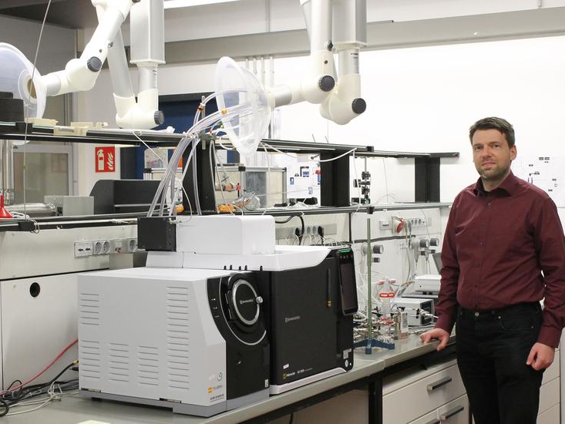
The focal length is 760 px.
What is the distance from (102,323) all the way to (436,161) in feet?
9.55

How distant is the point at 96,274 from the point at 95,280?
2 cm

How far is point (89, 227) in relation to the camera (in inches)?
97.2

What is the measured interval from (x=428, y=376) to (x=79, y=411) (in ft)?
4.85

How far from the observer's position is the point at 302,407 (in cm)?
232

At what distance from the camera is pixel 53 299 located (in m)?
2.39

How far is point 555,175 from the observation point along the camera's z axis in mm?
4273

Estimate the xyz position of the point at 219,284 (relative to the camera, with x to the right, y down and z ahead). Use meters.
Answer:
(-0.17, 0.19, 2.04)

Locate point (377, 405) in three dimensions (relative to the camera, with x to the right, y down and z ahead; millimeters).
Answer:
(338, 687, 2717)

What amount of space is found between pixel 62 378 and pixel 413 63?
3.14 meters

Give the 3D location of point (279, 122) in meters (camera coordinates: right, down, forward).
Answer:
(-0.02, -0.61, 5.25)

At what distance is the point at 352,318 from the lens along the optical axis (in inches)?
100

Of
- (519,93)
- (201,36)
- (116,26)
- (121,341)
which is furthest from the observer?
(201,36)

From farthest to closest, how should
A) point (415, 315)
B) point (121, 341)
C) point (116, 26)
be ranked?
1. point (415, 315)
2. point (116, 26)
3. point (121, 341)

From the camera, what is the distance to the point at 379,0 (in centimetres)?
499

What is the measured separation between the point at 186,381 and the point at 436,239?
2.51m

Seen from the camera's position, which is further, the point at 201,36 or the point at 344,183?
the point at 201,36

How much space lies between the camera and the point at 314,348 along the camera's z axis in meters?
2.34

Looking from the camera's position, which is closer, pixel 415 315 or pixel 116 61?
pixel 116 61

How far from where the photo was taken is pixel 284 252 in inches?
89.7

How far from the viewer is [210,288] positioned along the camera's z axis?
78.9 inches

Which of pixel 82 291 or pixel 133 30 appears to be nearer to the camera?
pixel 82 291

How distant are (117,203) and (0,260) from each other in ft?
2.88
